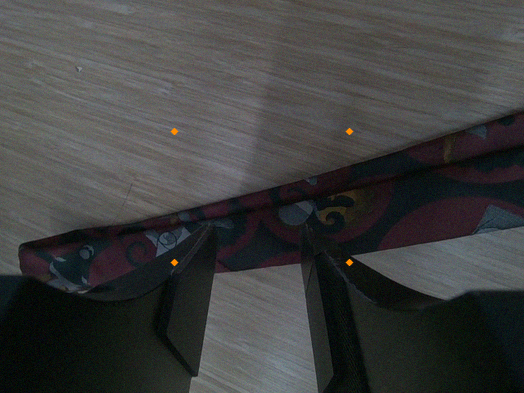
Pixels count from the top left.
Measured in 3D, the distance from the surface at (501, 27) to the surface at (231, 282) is 18.4 cm.
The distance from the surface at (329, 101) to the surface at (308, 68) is 1.9 cm.
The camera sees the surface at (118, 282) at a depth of 8.1 cm.
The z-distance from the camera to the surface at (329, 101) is 15.7 cm.
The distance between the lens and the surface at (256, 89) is 16.6 cm.
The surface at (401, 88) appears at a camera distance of 14.6 cm.
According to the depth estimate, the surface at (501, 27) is 12.9 cm from the camera.
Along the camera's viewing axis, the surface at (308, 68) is 15.6 cm out.
